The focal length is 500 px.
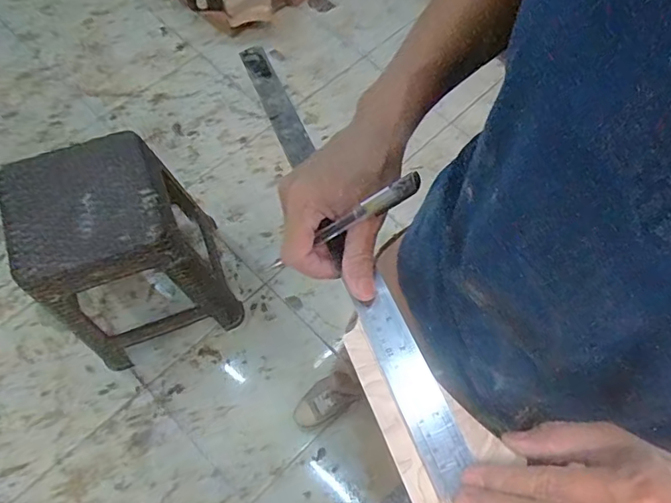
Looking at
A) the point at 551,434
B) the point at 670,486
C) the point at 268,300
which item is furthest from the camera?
the point at 268,300

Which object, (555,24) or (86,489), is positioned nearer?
(555,24)

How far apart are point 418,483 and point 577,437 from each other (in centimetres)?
10.0

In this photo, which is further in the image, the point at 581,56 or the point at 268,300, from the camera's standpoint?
the point at 268,300

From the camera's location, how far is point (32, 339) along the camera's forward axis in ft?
4.415

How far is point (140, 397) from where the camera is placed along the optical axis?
50.04 inches

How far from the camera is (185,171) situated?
5.011 ft

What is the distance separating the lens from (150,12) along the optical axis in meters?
1.789

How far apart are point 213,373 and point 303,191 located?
1039 millimetres

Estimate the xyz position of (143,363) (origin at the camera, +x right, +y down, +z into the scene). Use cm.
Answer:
(-48.7, 28.8, 131.8)

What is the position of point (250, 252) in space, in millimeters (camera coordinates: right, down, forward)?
(-237, 3, 1442)

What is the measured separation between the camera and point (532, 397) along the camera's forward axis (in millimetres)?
388

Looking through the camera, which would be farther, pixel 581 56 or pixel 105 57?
pixel 105 57

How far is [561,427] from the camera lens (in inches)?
11.41

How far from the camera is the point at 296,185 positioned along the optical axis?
0.364 meters

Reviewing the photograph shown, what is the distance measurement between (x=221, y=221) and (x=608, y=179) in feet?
4.226

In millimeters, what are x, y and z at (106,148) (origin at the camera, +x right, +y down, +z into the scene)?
(-448, -203, 1036)

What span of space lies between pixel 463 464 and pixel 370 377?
0.267 ft

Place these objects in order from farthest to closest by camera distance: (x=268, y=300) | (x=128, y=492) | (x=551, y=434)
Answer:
1. (x=268, y=300)
2. (x=128, y=492)
3. (x=551, y=434)

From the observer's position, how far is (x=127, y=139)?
41.39 inches

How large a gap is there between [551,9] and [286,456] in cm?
116.0

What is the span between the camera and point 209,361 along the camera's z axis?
1.305 m

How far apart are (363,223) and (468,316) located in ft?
0.440
